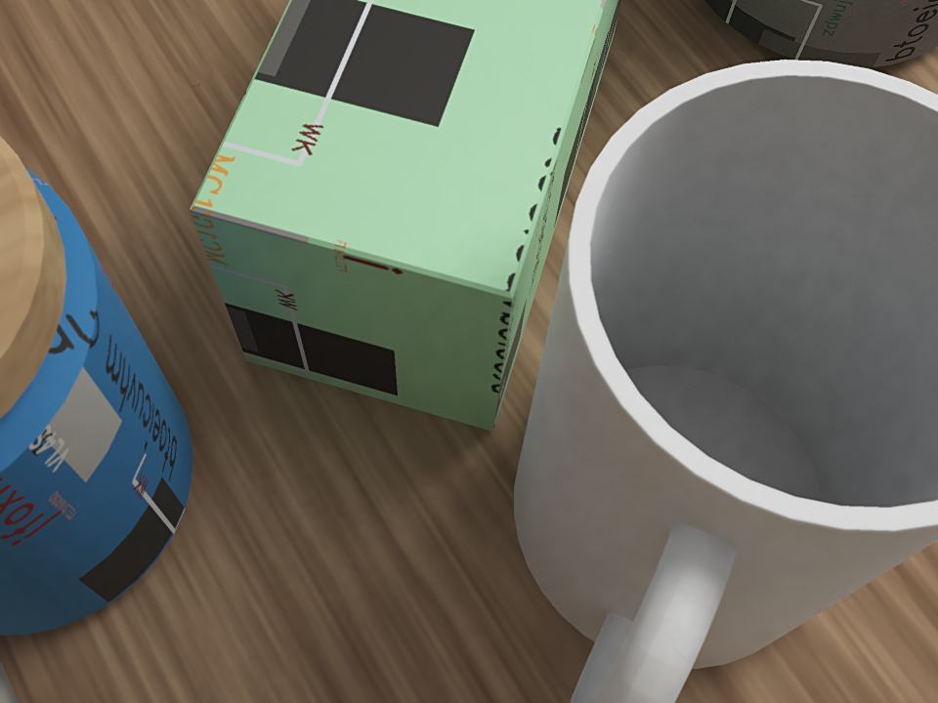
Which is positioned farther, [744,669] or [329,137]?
[744,669]

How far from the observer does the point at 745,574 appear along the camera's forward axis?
0.539 ft

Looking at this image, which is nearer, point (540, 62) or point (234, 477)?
point (540, 62)

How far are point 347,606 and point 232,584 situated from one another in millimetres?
27

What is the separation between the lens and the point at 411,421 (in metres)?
0.26

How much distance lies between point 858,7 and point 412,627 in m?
0.20

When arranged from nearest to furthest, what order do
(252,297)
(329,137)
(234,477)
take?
(329,137) < (252,297) < (234,477)

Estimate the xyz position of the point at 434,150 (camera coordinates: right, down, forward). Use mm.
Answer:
(-7, -39, 212)

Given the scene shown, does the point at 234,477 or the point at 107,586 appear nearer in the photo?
the point at 107,586

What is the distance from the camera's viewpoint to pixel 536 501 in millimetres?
216

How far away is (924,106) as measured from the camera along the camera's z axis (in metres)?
0.17

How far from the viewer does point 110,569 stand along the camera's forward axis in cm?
22.5

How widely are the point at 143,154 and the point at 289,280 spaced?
0.324 feet

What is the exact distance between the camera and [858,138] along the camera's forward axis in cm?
17.9

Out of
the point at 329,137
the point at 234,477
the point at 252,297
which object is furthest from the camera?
the point at 234,477

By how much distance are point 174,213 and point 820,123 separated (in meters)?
0.17

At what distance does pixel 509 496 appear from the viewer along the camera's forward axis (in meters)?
0.26

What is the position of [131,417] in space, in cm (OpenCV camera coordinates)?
(-6.3, 1.2, 20.2)

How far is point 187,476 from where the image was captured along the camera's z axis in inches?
9.67

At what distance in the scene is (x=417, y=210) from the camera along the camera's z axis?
0.677 ft

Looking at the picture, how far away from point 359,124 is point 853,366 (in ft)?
0.37

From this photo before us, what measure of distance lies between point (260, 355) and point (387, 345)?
43mm

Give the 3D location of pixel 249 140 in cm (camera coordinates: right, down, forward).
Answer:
(-4.3, -4.1, 21.2)
